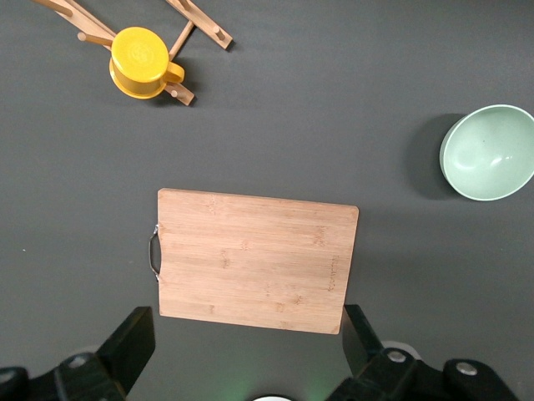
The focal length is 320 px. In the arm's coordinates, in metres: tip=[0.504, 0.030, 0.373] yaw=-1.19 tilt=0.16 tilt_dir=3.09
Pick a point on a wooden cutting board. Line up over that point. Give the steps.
Wooden cutting board: at (251, 261)
Where the gripper would land: (278, 189)
Gap right in the picture: about -0.046 m
Gap up in the picture: about -0.121 m
Picture right, in the arm's axes = (cos(yaw), sin(yaw)) = (cos(-1.19), sin(-1.19)) = (0.372, -0.928)
Picture up, in the arm's axes = (-sin(yaw), cos(yaw)) = (0.928, 0.372)
Move = gap right * picture right + gap up * picture up = -0.046 * (0.372, -0.928) + (-0.121) * (0.928, 0.372) = (-0.129, -0.002) m
Target = tip + move = (0.504, 0.030) + (-0.129, -0.002) = (0.375, 0.028) m
Distance to move = sqrt((-0.129)^2 + (-0.002)^2) = 0.129 m
Lined up to begin with (within 0.02 m)? 0.129 >= 0.02, so no
